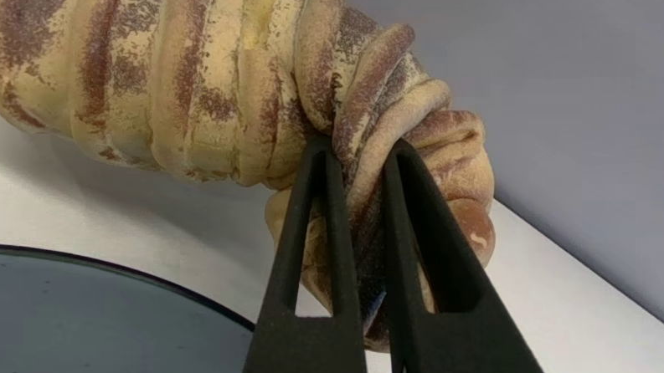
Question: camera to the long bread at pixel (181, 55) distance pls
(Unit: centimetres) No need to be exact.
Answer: 10 cm

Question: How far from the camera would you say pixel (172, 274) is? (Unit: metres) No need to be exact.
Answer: 0.15 m

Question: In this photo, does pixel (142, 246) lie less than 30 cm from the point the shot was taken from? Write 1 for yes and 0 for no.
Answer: 1

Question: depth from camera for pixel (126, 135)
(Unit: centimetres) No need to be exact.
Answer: 11 cm

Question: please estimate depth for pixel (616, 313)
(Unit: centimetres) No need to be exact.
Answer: 24 cm

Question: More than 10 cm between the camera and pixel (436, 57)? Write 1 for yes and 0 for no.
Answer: 1

